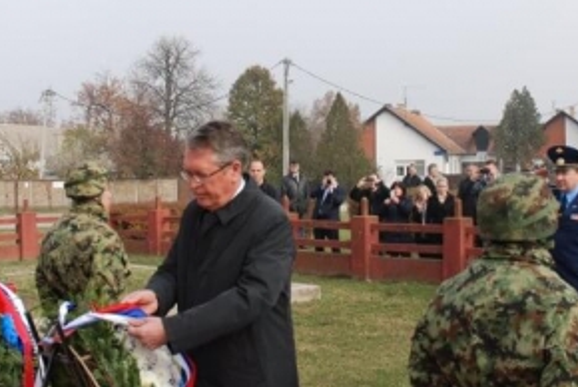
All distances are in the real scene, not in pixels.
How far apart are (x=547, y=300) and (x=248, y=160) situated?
1229mm

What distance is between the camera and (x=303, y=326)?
11.6m

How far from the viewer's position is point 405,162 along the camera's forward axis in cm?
6546

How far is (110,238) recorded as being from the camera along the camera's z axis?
541 centimetres

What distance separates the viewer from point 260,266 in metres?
3.33

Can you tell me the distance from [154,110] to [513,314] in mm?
50479

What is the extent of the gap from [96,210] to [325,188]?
39.8 feet

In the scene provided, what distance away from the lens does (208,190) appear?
3.41m

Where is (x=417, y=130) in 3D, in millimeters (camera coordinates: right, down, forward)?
(8819, -4313, 64748)

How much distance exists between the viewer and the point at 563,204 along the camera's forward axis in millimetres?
7334

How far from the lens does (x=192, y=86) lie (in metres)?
53.3

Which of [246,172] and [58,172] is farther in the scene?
[58,172]

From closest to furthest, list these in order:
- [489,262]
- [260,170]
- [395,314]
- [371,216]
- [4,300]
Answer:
[489,262], [4,300], [260,170], [395,314], [371,216]

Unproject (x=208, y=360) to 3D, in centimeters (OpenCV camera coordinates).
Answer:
(-29, 59, 338)

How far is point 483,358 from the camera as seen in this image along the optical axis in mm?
2926

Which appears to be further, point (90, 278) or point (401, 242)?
point (401, 242)

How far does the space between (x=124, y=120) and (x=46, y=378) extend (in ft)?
162

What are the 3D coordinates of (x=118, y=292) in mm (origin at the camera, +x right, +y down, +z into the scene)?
(-942, 544, 5271)

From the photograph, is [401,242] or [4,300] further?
[401,242]

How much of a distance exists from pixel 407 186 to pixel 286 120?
73.5ft

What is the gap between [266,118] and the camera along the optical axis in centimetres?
5448

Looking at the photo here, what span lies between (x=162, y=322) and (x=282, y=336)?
491 millimetres

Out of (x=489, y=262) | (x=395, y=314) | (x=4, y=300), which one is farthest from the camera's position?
(x=395, y=314)
